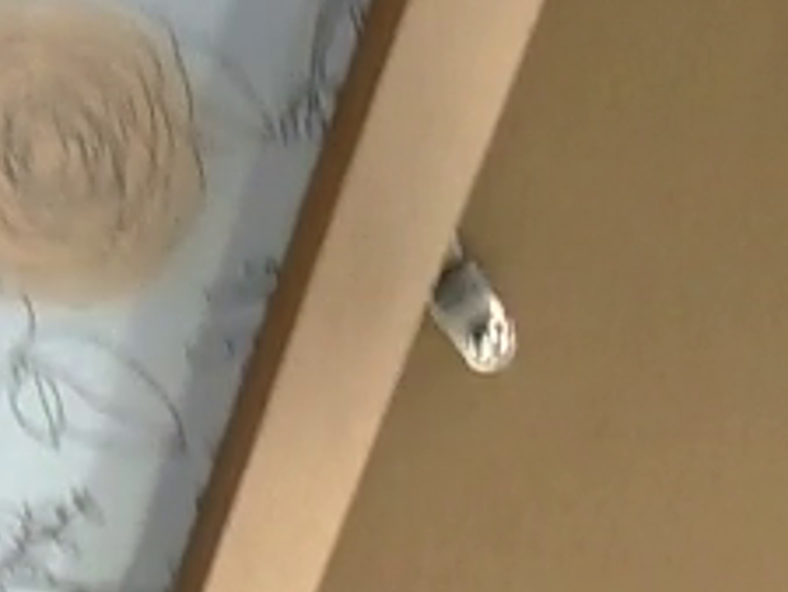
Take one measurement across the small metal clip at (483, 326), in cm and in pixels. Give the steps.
Physical size ~ 1.6 cm
Endpoints: (440, 273), (511, 360)
Apparent size = sqrt((511 - 440)**2 + (360 - 273)**2) = 112 px
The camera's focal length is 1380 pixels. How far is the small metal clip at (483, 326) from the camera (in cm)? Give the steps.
Distance from the camera = focal length * physical size / apparent size = 1380 * 1.6 / 112 = 19.7 cm
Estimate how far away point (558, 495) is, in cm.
21.0
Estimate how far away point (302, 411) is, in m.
0.185
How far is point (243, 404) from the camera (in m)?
0.190
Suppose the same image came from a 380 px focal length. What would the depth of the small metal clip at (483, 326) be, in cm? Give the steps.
Distance from the camera = focal length * physical size / apparent size = 380 * 1.6 / 112 = 5.4 cm
